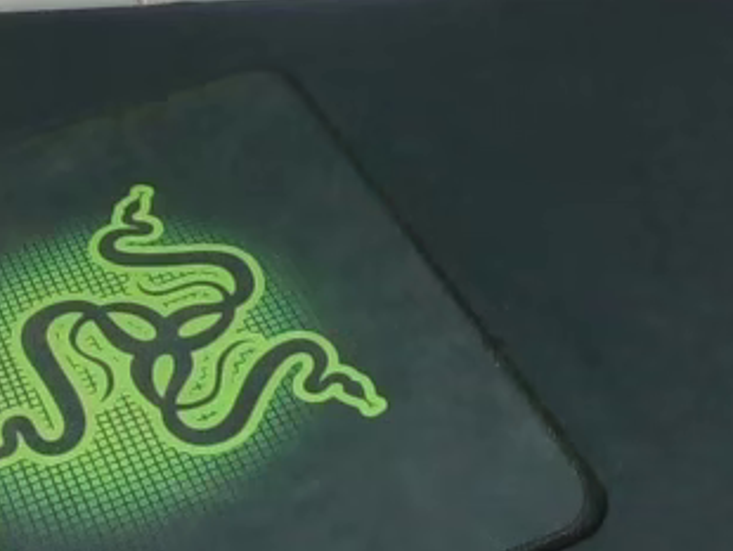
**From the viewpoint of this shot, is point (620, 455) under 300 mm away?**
no

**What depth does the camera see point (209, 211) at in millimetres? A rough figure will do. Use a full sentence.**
Measured from the camera, point (209, 211) is 552 mm away.

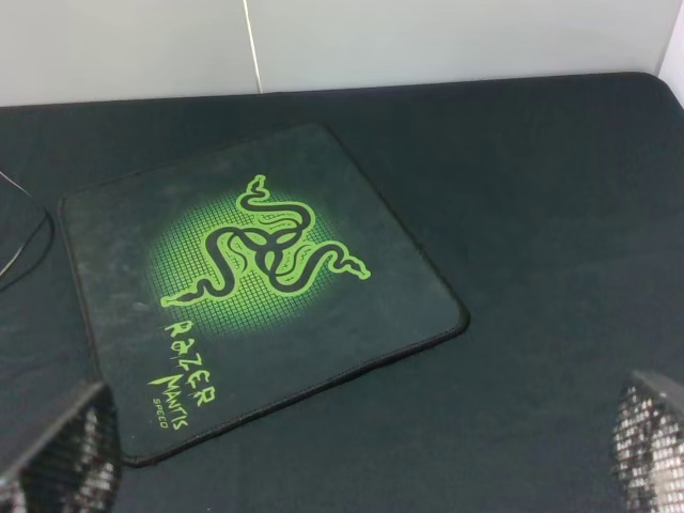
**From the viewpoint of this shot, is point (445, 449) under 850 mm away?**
yes

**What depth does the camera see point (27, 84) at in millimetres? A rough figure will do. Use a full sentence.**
Measured from the camera, point (27, 84) is 641 mm away.

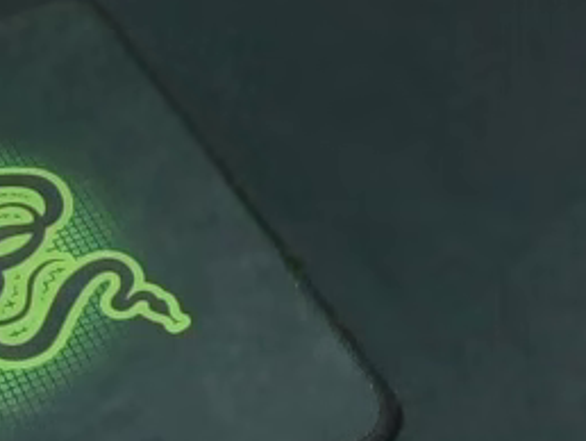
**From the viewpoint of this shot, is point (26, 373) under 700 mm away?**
yes

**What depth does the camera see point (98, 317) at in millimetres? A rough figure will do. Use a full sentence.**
Measured from the camera, point (98, 317) is 479 mm away.

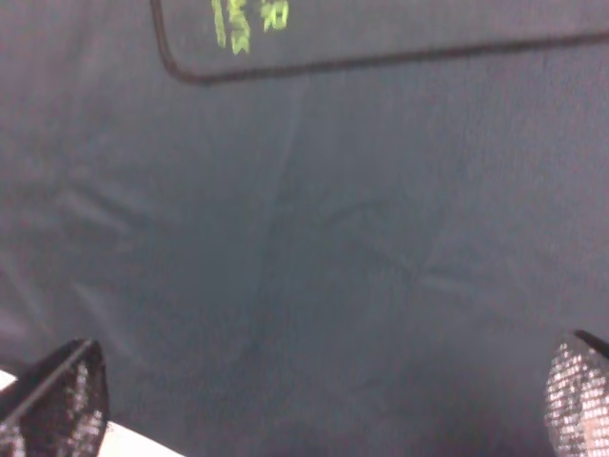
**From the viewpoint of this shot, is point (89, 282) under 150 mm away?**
no

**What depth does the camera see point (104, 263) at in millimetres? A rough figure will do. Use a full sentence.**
Measured from the camera, point (104, 263) is 320 mm away.

